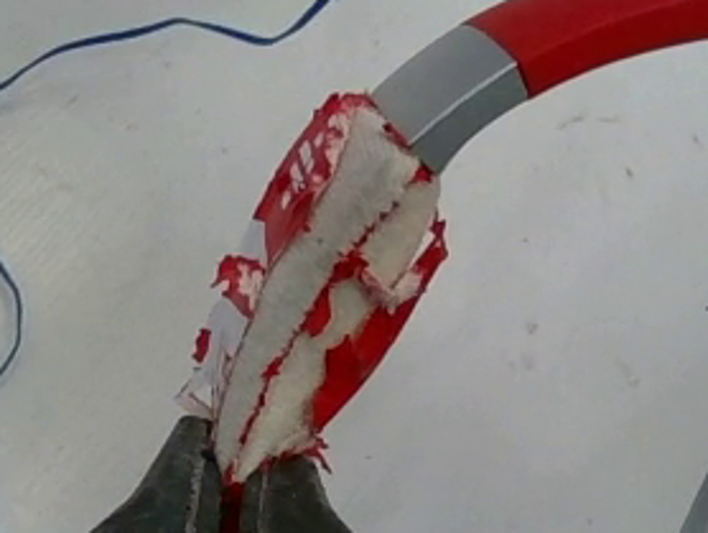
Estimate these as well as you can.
Say the depth of the surface at (686, 297). Use cm.

46.8

How far does the camera sit from the surface at (469, 427)? Use cm.

39.1

What's the distance from my viewpoint to the surface at (92, 401)? Use cm.

32.3

Find the depth of the surface at (36, 332). Use cm.

32.1

Any idea how far the surface at (36, 332) is from the surface at (686, 297)? Use cm.

29.5

the depth at the surface at (271, 473)? Use cm.

11.7

